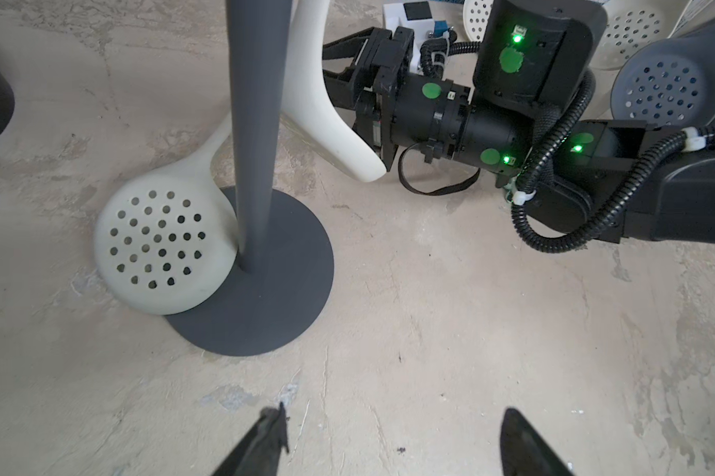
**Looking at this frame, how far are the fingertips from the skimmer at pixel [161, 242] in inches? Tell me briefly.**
Looks like 8.8 inches.

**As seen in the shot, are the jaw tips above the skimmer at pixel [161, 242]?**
No.

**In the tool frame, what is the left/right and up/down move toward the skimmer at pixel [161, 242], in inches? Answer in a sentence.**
It's 6.4 inches left and 1.2 inches down.

